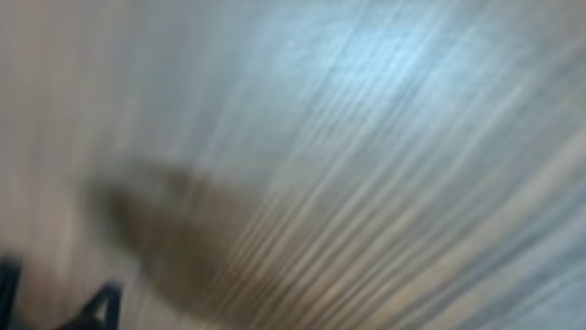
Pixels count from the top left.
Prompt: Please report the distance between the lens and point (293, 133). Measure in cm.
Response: around 32.7 cm

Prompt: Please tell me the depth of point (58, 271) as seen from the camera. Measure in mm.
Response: around 653 mm

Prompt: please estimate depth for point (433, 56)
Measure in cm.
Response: around 24.6 cm

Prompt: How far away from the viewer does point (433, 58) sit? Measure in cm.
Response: around 24.7 cm

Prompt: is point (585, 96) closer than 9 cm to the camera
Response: no

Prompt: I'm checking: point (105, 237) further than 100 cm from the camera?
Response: no

